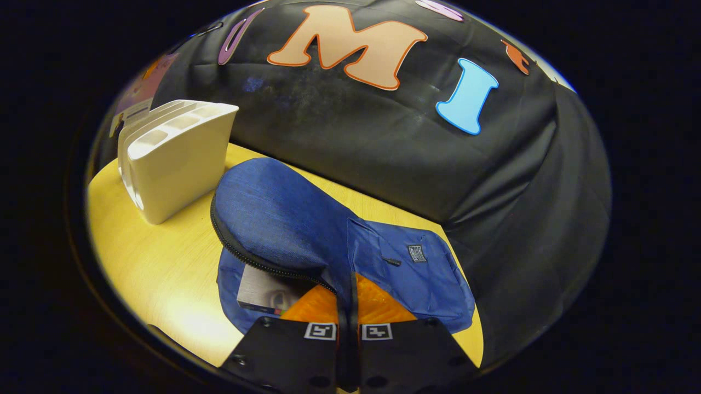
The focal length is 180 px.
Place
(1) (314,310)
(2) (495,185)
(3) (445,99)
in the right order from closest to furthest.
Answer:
(1) (314,310), (3) (445,99), (2) (495,185)

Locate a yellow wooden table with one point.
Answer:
[159, 257]

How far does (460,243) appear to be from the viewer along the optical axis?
1.941 ft

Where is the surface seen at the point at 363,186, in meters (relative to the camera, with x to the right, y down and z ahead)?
(0.035, -0.052, 0.495)

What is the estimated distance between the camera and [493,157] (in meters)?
0.396

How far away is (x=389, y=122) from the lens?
1.270 feet

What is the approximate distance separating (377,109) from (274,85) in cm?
28.9

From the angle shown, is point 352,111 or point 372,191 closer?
point 352,111

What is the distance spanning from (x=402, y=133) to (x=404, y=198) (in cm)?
21.5

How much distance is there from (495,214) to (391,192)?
44.7 centimetres

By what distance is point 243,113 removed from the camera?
375 mm

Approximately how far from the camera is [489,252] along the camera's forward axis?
0.555m

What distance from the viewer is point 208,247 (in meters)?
0.179

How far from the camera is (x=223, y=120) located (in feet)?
0.660

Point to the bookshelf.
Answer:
(176, 156)

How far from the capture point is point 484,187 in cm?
45.6

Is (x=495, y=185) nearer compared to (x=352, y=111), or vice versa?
(x=352, y=111)

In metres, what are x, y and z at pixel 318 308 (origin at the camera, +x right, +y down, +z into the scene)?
(-0.020, 0.072, 0.085)

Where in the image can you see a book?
[262, 293]

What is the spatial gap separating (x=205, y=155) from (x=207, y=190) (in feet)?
0.256
